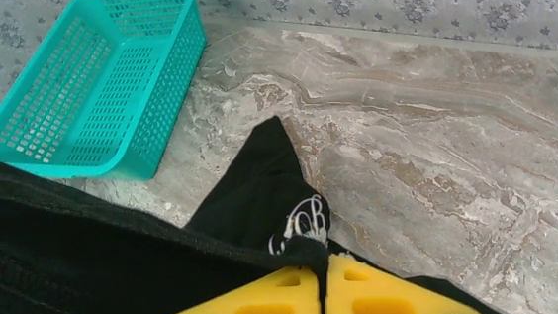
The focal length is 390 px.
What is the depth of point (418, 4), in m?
0.552
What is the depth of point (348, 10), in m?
0.612
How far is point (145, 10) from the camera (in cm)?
67.5
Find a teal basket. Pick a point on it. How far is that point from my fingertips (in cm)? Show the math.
Where the fingertips would meet: pixel (322, 277), depth ~ 9.3 cm
Teal basket: pixel (91, 108), depth ~ 67.0 cm
Forward = object depth - fingertip depth = 67.0 - 9.3 = 57.7 cm
Right of the fingertips ~ -39.7 cm
Down from the fingertips ~ -7.5 cm
Total distance = sqrt(forward**2 + right**2 + down**2) = sqrt(57.7**2 + (-39.7)**2 + (-7.5)**2) = 70.4 cm
